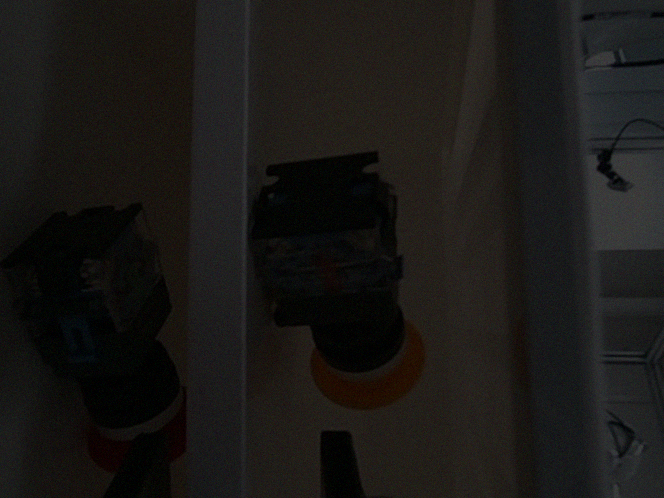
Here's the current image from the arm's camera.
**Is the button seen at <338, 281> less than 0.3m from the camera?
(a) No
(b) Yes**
b

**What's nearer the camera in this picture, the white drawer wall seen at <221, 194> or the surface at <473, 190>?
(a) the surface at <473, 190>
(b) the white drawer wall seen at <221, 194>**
b

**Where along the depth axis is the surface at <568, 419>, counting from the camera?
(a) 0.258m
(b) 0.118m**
b

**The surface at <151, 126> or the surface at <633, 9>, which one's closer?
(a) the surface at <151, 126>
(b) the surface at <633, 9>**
a

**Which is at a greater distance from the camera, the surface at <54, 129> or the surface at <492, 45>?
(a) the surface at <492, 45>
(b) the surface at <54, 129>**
b

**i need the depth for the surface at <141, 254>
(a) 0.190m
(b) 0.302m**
a

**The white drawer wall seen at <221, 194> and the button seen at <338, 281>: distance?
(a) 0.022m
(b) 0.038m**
b

